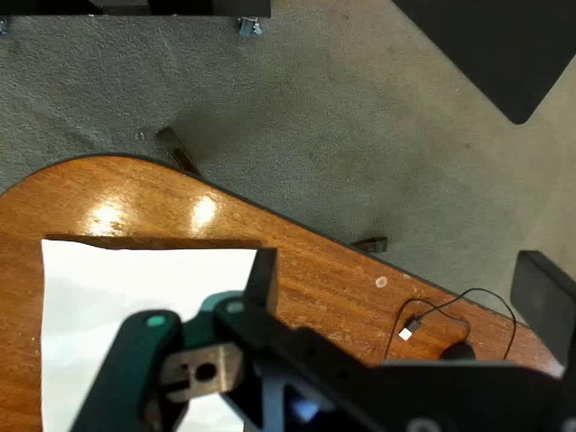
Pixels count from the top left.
pixel column 527, row 272 camera distance ... 0.15 metres
pixel column 225, row 184 camera range ... 1.29 metres
farther item, pixel column 257, row 325 vs pixel column 213, row 152 ... Pixel column 213, row 152
